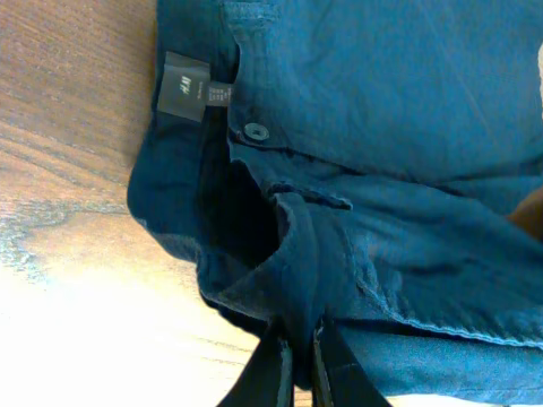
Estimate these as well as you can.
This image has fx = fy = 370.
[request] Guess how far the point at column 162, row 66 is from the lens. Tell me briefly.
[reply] The z-distance from the camera to the point at column 162, row 66 is 242 millimetres.
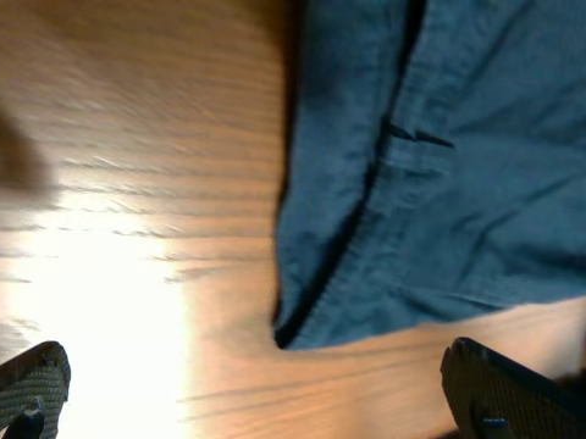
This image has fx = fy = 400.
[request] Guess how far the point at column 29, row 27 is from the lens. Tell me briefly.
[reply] The z-distance from the camera to the point at column 29, row 27 is 97 millimetres.
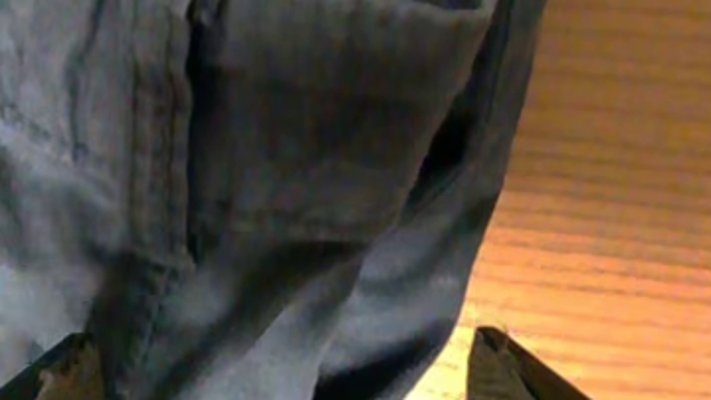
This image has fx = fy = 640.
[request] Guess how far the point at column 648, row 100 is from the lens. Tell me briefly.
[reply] The z-distance from the camera to the point at column 648, row 100 is 128 millimetres.
